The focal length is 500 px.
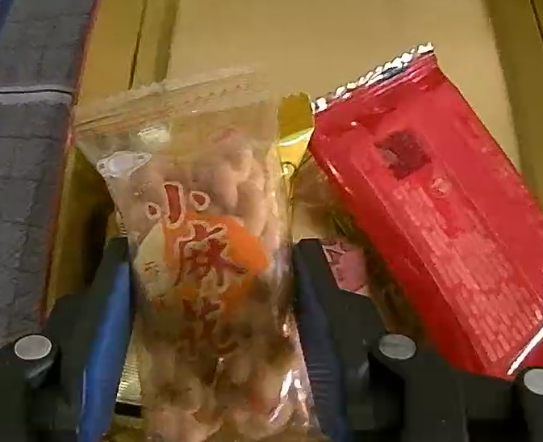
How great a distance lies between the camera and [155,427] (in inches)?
4.10

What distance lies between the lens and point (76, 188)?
0.127 m

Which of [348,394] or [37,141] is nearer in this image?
[348,394]

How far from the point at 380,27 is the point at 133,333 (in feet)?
0.502

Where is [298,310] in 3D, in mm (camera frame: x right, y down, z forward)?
(6, 20, 109)

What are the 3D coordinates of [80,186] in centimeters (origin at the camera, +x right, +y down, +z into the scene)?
(-5.2, -0.8, 12.9)

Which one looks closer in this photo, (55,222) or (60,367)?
(60,367)

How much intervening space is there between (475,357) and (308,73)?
12.0 cm

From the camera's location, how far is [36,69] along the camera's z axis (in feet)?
0.607

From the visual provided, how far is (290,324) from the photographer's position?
11.3 centimetres

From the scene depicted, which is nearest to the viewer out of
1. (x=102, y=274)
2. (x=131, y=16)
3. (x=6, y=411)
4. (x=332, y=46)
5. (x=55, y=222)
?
(x=6, y=411)

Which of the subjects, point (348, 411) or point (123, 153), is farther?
point (123, 153)

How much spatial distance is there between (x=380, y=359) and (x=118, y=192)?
7.0 cm

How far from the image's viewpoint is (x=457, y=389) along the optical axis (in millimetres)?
74

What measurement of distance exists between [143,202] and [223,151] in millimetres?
22

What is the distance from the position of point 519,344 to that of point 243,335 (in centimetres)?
7.6

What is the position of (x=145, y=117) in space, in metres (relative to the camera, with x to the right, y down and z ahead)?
(-0.031, -0.025, 0.119)

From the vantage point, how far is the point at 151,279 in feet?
0.348

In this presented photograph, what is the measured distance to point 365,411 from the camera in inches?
2.92

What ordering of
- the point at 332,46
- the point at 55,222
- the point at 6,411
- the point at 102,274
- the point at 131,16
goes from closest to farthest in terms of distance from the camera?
the point at 6,411 < the point at 102,274 < the point at 55,222 < the point at 131,16 < the point at 332,46

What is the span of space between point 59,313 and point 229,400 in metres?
0.042

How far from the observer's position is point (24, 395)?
6.7 centimetres

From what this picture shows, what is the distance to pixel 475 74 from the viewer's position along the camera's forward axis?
18.4 centimetres
